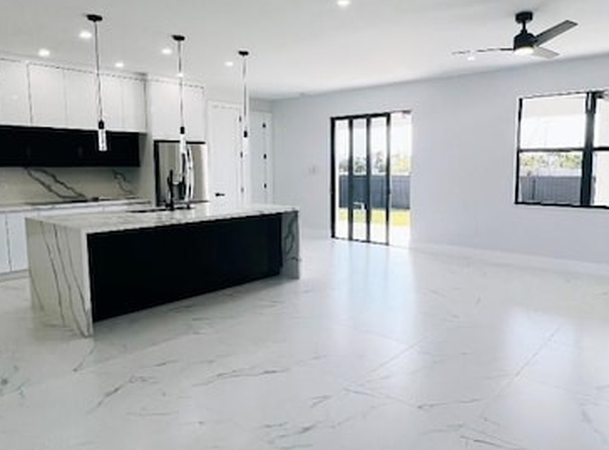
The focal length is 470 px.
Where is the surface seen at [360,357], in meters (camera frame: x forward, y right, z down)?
(3.40, 0.42, 0.96)

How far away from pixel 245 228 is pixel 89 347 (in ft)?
7.21

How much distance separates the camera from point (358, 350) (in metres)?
3.52

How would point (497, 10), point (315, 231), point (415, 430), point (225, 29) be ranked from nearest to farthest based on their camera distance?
point (415, 430)
point (497, 10)
point (225, 29)
point (315, 231)

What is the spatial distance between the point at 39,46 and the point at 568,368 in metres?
6.21

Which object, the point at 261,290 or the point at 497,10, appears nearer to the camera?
the point at 497,10

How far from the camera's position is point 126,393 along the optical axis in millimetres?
2980

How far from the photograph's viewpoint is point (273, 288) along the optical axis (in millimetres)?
5373

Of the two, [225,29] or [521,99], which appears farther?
[521,99]

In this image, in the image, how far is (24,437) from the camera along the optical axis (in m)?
2.56

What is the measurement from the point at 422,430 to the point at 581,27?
4.14 meters

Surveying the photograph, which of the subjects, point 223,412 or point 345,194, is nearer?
point 223,412

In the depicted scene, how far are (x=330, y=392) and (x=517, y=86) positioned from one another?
17.4 feet

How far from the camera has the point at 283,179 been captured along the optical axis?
9692 millimetres

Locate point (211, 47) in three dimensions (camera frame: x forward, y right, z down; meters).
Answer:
(5.42, -1.04, -2.04)

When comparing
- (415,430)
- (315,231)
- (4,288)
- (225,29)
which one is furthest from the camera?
(315,231)

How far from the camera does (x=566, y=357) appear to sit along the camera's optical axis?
328 cm

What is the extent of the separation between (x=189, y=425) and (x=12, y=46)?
512 centimetres

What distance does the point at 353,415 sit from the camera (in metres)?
2.62

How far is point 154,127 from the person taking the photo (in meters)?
7.20

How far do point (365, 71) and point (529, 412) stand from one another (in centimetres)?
518

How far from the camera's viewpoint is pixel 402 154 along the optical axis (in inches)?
312

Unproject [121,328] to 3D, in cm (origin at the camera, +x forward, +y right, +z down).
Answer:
(418, -156, 89)
